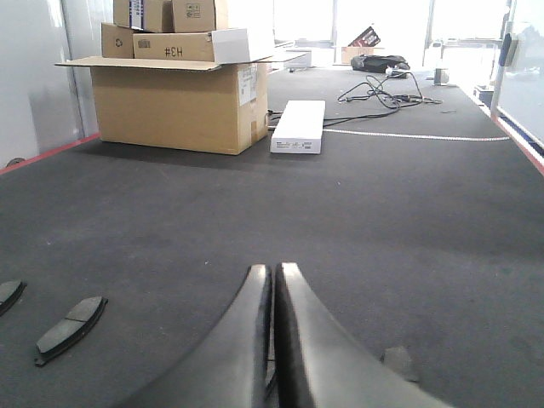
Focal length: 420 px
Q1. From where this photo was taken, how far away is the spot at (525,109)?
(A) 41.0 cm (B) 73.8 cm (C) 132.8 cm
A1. C

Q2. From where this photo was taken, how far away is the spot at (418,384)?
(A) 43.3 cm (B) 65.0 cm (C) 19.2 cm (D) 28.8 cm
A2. A

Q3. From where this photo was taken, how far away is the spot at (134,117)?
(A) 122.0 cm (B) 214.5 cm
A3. A

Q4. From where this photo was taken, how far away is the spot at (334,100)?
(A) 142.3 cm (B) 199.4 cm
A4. B

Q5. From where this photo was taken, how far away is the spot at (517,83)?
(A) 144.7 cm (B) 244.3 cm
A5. A

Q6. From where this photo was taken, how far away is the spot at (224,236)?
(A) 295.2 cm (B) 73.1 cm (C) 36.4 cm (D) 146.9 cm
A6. B

